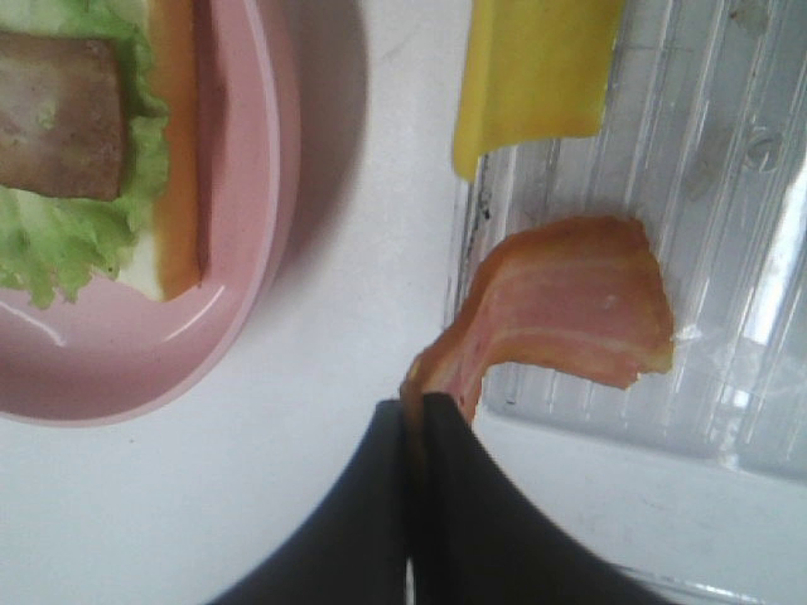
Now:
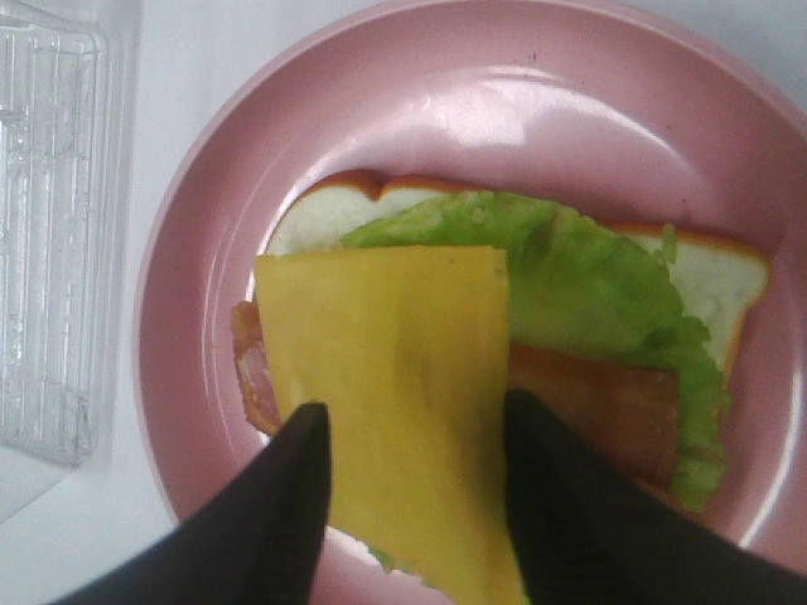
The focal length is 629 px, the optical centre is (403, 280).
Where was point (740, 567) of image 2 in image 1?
on the gripper
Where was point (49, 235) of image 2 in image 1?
out of view
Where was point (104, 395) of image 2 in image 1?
out of view
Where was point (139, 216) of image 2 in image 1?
out of view
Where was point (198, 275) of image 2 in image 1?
out of view
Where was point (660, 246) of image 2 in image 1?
out of view
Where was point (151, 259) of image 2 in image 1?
out of view
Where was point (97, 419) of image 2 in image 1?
out of view
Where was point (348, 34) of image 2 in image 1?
out of view
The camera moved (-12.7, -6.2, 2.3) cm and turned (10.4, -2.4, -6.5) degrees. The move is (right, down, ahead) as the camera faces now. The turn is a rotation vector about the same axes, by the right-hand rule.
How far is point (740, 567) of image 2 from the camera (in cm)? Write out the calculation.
Same point in image 1: it moves with the camera, so can't triangulate
Depth by eye: about 6.5 cm
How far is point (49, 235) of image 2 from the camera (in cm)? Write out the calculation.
Same point in image 1: out of view, so can't triangulate
Depth by eye: about 24.6 cm
